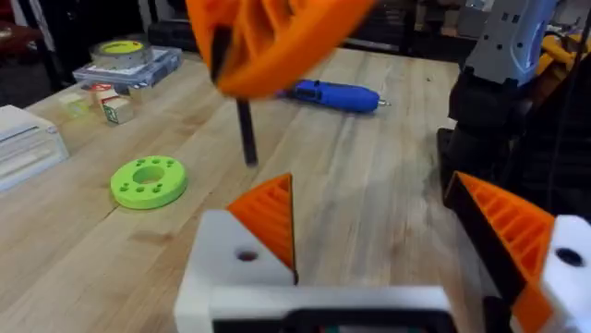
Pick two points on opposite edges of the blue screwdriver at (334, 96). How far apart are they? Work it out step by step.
True size ≈ 4.4 cm
Edge pixels: (333, 107), (337, 83)
Size in the image = √((337 - 333)² + (107 - 83)²) = 24 px
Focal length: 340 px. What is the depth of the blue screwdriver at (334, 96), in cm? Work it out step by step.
Distance = focal length · true size / size in the image = 340 · 4.4 / 24 = 62.3 cm
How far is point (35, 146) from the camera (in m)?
0.445
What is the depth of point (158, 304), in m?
0.304
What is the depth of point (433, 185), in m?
0.460
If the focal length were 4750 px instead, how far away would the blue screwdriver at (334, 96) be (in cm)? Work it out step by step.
Distance = focal length · true size / size in the image = 4750 · 4.4 / 24 = 870.8 cm
